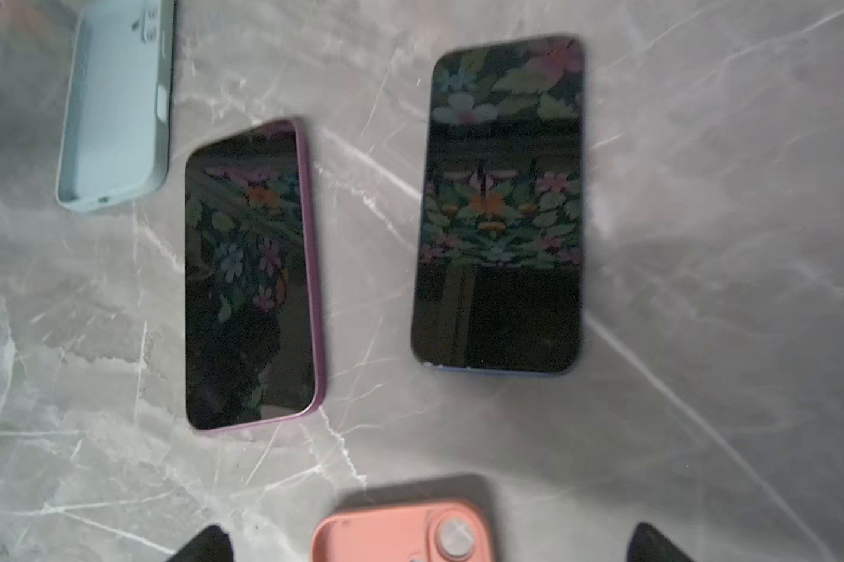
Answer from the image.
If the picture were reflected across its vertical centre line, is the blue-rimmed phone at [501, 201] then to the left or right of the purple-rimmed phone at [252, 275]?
left

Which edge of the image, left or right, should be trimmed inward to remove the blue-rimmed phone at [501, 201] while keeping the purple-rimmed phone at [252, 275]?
right

